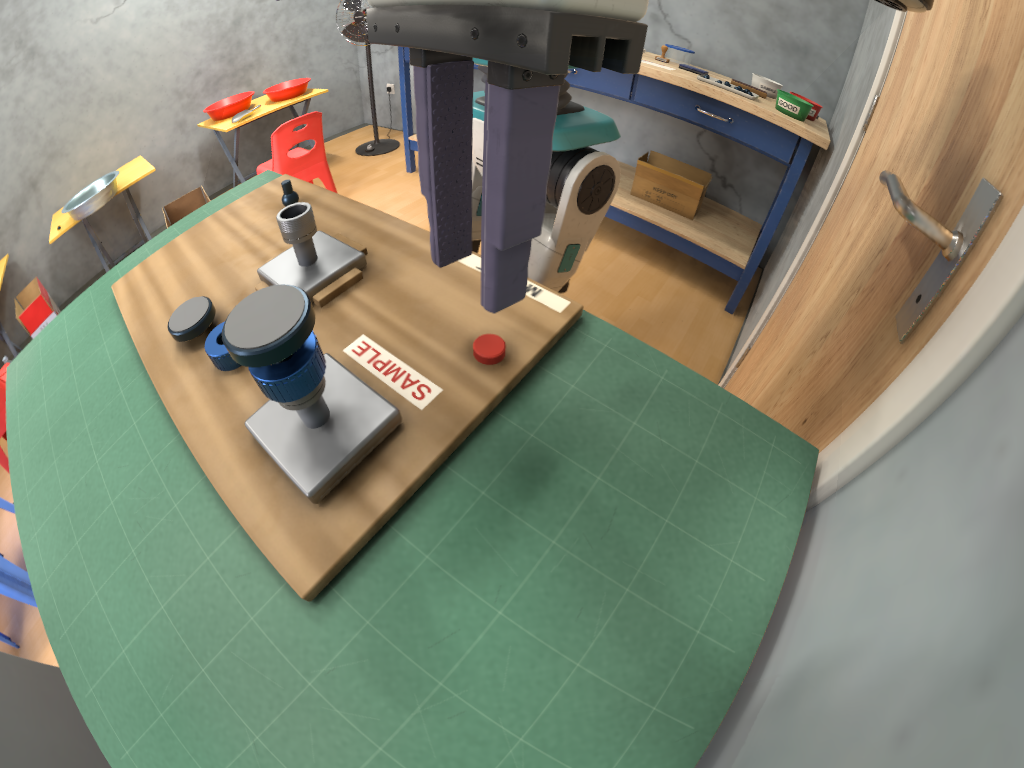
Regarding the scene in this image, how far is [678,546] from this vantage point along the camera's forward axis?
22.1cm

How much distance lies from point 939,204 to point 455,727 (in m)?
0.526

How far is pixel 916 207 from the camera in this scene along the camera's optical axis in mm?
178

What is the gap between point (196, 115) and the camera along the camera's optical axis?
1786mm

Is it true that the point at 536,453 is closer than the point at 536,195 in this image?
No

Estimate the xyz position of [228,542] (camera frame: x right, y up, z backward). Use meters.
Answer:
(-0.172, -0.096, -0.202)

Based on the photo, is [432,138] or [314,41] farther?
[314,41]

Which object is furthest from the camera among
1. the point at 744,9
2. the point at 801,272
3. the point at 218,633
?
the point at 744,9

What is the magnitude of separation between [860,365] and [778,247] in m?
1.726

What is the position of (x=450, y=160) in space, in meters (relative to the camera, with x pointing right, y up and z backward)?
(-0.031, 0.114, -0.193)

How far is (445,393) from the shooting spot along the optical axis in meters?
0.265

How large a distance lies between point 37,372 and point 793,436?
30.16 inches

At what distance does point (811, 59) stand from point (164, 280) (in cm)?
221.0

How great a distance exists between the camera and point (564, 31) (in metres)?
0.088

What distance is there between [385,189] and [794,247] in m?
2.056

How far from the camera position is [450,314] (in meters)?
0.308

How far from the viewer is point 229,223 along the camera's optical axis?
1.292ft

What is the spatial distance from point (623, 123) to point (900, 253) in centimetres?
203.5

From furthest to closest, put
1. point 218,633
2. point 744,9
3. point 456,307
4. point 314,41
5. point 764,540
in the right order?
point 314,41
point 744,9
point 456,307
point 764,540
point 218,633

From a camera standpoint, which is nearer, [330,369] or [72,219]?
[330,369]

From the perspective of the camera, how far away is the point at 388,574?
204mm

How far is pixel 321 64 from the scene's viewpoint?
7.527ft

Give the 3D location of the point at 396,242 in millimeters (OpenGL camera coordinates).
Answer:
(-107, 131, -365)
